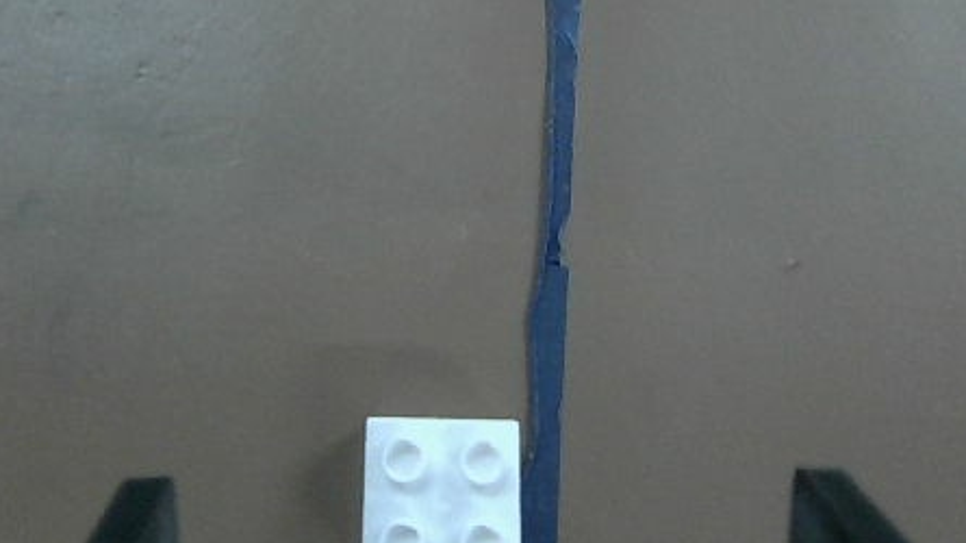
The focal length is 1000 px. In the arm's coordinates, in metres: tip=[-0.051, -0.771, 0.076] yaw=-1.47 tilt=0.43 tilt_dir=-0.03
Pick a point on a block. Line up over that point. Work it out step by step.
Block: at (439, 515)
Spot straight below the gripper: (453, 500)
Gap right in the image ≈ -0.003 m
Gap up in the image ≈ -0.004 m
Image right, in the arm's axes = (cos(yaw), sin(yaw)) = (cos(-1.47), sin(-1.47)) = (0.101, -0.995)
Image up, in the arm's axes = (-sin(yaw), cos(yaw)) = (0.995, 0.101)
Move = gap right * image right + gap up * image up = -0.003 * (0.101, -0.995) + (-0.004) * (0.995, 0.101) = (-0.004, 0.003) m
New position = tip + move = (-0.051, -0.771) + (-0.004, 0.003) = (-0.055, -0.768) m
Distance to move = sqrt((-0.004)^2 + 0.003^2) = 0.005 m
Lined up already (within 0.02 m)? 0.005 < 0.02, so yes
